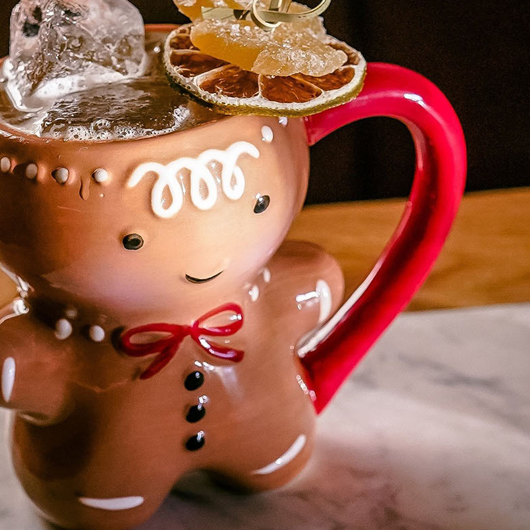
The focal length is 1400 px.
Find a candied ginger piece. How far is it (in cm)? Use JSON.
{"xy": [269, 46], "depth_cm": 36.8}
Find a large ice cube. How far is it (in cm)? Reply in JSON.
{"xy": [71, 38], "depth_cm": 39.9}
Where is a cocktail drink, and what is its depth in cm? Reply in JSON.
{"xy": [174, 239], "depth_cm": 36.0}
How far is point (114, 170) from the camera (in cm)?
35.4
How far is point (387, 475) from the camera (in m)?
0.435
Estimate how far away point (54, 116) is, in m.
0.379
